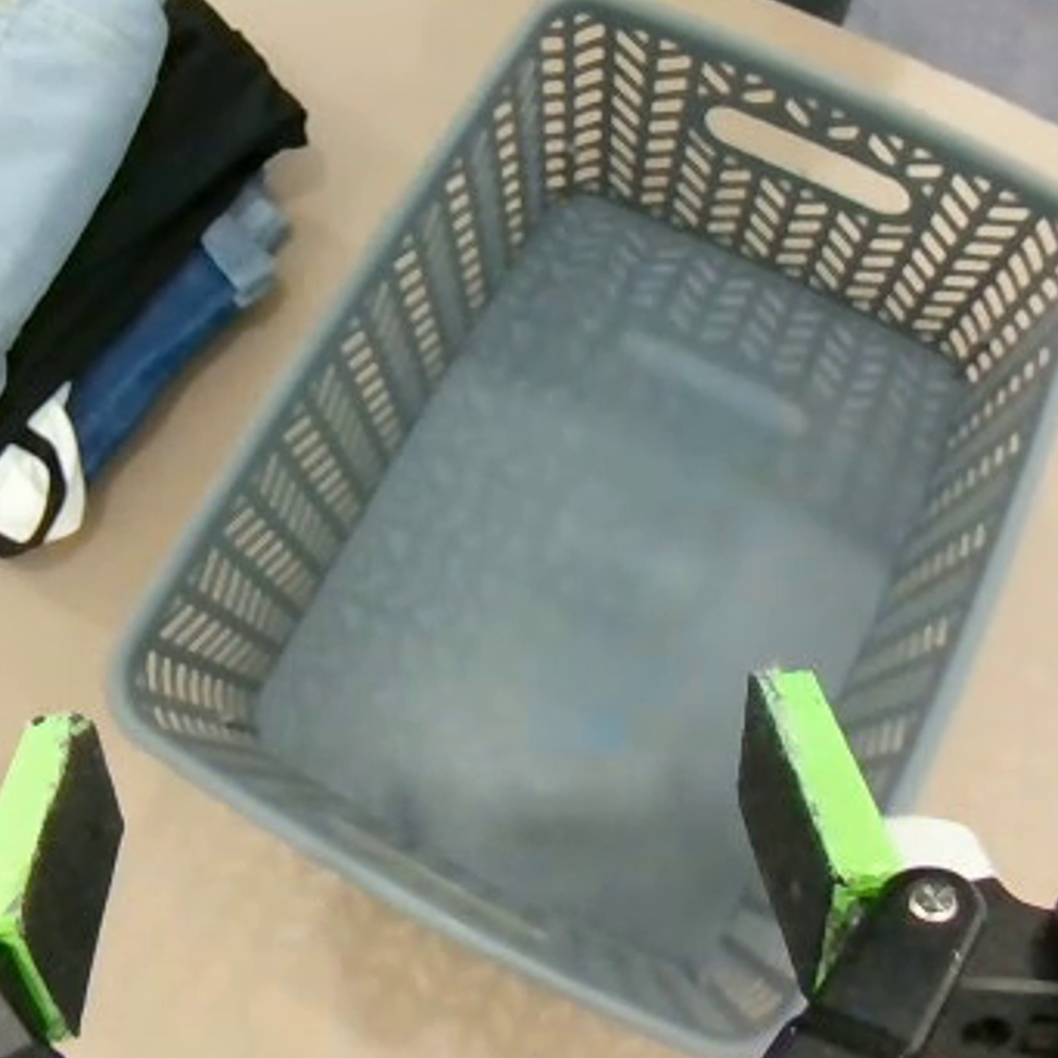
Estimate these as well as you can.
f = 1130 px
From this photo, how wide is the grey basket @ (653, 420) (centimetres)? 22.0 cm.
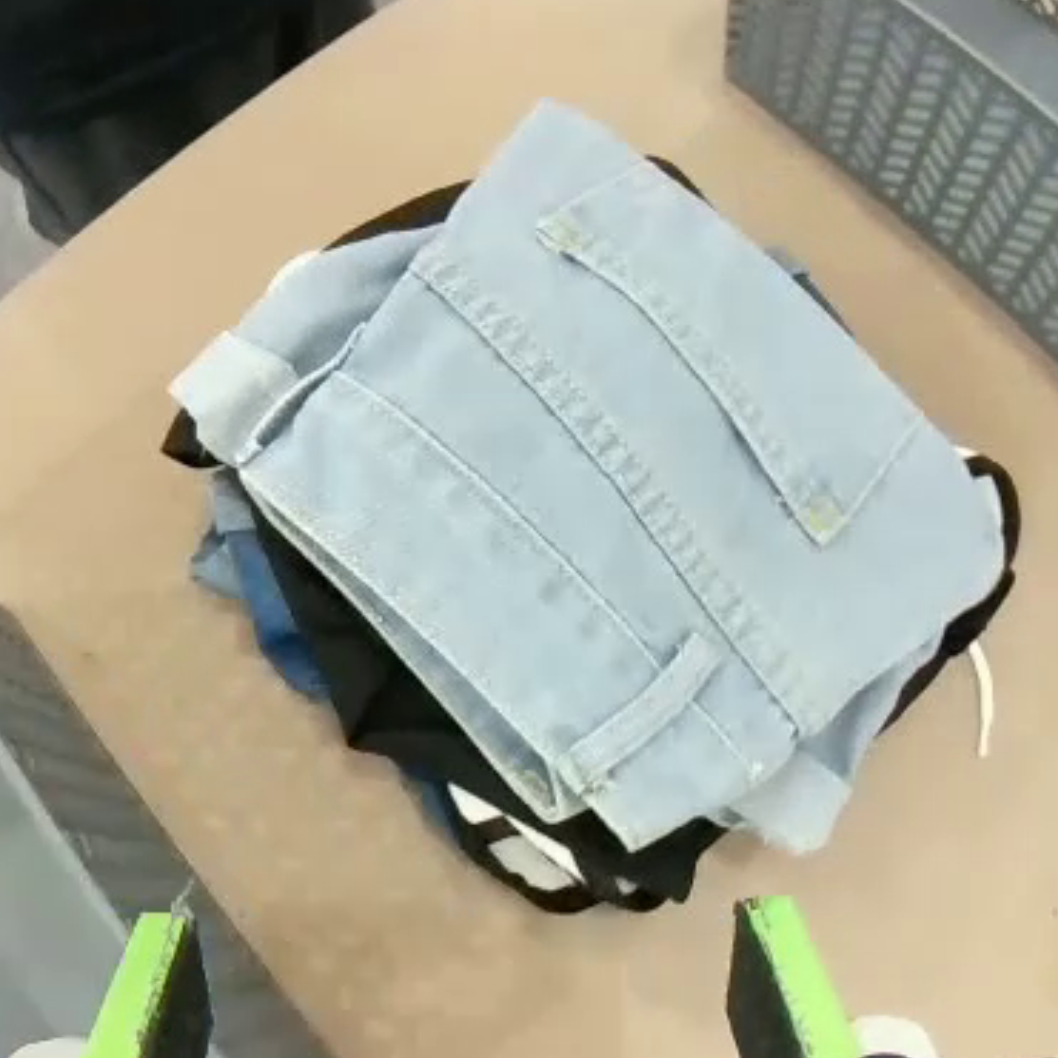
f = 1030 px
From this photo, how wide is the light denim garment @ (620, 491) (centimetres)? 22.9 cm.
